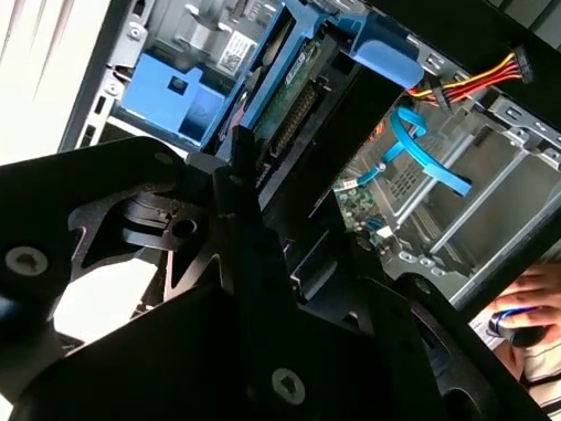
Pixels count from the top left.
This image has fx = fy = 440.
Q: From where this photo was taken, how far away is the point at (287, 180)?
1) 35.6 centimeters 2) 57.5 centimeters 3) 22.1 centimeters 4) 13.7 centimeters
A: 4
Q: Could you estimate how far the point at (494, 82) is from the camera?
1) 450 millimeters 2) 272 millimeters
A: 2
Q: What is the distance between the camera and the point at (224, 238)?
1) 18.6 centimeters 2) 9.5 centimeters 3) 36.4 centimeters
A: 2
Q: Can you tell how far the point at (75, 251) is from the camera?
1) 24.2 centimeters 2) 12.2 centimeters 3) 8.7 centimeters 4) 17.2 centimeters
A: 3
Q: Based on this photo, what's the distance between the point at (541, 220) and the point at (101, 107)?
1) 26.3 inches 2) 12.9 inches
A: 2
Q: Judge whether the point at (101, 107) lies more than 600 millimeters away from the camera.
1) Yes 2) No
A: 2
